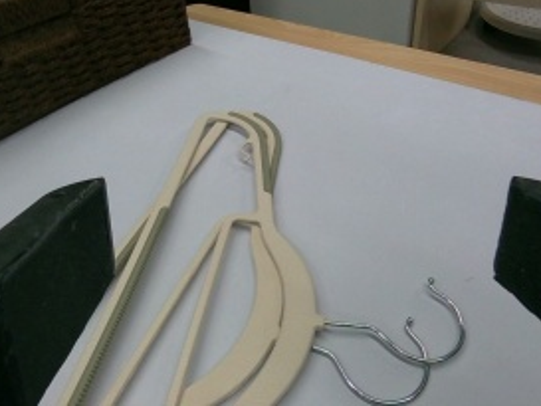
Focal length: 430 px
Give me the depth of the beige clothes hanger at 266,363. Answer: 23.1 centimetres
